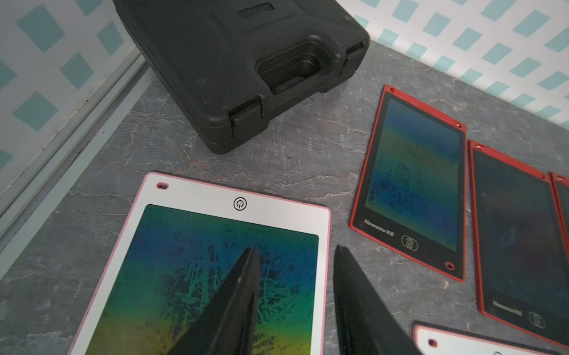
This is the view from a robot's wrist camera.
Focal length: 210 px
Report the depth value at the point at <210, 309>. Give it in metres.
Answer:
0.063 m
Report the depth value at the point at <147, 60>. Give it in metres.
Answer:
0.241 m
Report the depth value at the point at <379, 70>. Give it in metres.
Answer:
0.393 m
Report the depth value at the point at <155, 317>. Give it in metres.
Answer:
0.177 m
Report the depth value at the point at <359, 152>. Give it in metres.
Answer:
0.293 m
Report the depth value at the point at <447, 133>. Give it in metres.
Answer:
0.352 m
